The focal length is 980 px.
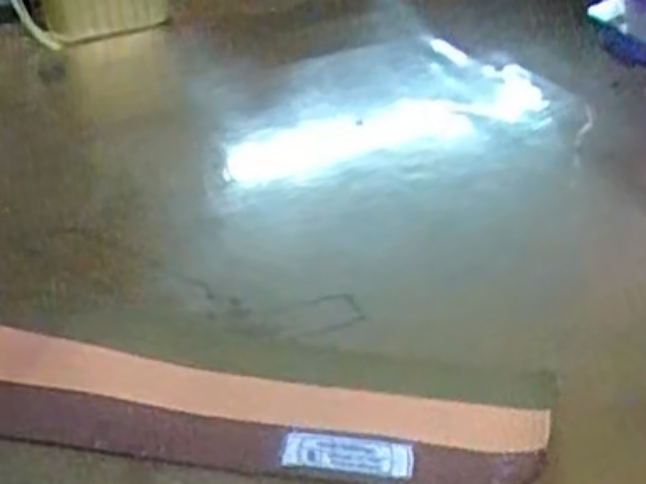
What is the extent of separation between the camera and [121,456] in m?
0.432

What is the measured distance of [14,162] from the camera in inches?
34.06

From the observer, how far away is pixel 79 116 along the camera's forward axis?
0.815m

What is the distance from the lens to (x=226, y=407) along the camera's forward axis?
452 millimetres

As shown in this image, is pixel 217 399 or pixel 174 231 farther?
pixel 174 231

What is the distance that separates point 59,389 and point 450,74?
0.419 meters

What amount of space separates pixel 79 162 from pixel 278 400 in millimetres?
455

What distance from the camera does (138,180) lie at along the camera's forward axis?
79.1cm

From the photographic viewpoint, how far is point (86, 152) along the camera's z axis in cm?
82.7

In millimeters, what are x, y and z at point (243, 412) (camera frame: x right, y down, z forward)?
(-37, 79, 449)

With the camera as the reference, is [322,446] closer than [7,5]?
Yes

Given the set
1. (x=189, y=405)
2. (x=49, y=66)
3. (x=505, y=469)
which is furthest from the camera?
(x=49, y=66)

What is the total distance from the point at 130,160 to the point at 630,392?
492 millimetres

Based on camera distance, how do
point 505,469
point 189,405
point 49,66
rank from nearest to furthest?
point 505,469
point 189,405
point 49,66

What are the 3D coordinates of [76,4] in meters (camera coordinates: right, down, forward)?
(-0.187, -0.180, 0.736)

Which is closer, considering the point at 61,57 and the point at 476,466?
the point at 476,466

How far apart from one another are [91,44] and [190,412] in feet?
1.354

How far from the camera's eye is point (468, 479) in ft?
1.347

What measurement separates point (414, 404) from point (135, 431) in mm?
128

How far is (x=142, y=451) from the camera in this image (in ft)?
1.421

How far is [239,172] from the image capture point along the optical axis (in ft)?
2.849

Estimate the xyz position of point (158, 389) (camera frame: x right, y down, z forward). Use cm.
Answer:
(-7.8, 7.0, 46.0)

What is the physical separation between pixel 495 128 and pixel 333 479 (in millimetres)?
463
